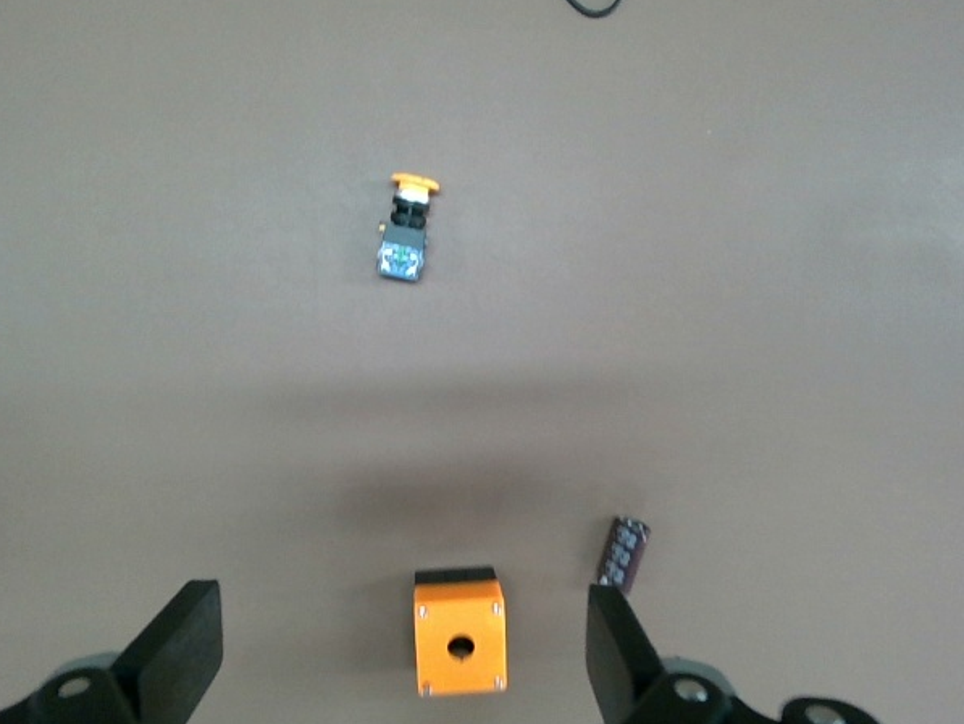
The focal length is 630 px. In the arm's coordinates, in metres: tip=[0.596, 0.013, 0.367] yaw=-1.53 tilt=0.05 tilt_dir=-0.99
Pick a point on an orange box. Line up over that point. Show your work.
Orange box: pixel (459, 603)
Spot straight below the gripper: (415, 404)
Gap right in the picture ≈ 0.033 m
Gap up in the picture ≈ -0.153 m
Picture right, in the arm's axes = (cos(yaw), sin(yaw)) = (cos(-1.53), sin(-1.53)) = (0.041, -0.999)
Picture up, in the arm's axes = (-sin(yaw), cos(yaw)) = (0.999, 0.041)
Move = gap right * picture right + gap up * picture up = 0.033 * (0.041, -0.999) + (-0.153) * (0.999, 0.041) = (-0.151, -0.039) m
Target = tip + move = (0.596, 0.013) + (-0.151, -0.039) = (0.445, -0.026) m
Length of the move = sqrt((-0.151)^2 + (-0.039)^2) = 0.156 m
Lined up before the move (within 0.02 m)? 0.156 >= 0.02, so no
